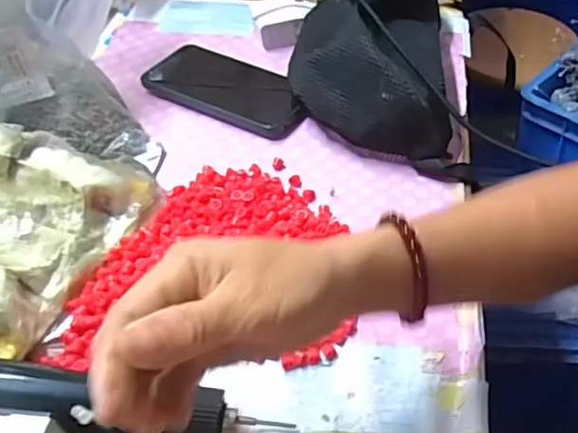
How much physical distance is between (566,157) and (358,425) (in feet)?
2.13

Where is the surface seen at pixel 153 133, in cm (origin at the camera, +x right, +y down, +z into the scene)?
(-12.4, -7.9, 61.3)

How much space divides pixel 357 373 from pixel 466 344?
0.253ft

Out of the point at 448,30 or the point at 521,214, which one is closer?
the point at 521,214

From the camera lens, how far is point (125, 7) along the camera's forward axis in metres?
0.81

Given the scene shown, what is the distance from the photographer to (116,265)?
467 mm

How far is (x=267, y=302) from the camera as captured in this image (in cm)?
24.7

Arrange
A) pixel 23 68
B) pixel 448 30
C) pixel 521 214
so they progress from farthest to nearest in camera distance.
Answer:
pixel 448 30 > pixel 23 68 > pixel 521 214

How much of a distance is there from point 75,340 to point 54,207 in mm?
117

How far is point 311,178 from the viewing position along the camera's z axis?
0.53 meters

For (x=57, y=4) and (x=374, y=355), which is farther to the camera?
(x=57, y=4)

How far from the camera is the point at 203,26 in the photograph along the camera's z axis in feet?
2.50

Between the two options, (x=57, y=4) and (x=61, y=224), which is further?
(x=57, y=4)

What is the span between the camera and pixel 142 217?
1.644ft

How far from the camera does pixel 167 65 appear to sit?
679 millimetres

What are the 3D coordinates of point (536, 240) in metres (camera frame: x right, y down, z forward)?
(0.139, 0.013, 0.311)

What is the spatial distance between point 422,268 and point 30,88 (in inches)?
16.25

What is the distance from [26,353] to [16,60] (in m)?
0.26

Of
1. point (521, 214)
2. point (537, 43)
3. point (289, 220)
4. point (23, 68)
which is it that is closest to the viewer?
point (521, 214)

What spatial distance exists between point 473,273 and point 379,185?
0.21m

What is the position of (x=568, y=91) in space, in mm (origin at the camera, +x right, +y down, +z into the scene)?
(440, -198, 868)

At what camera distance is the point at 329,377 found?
15.53 inches

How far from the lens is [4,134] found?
0.51 meters
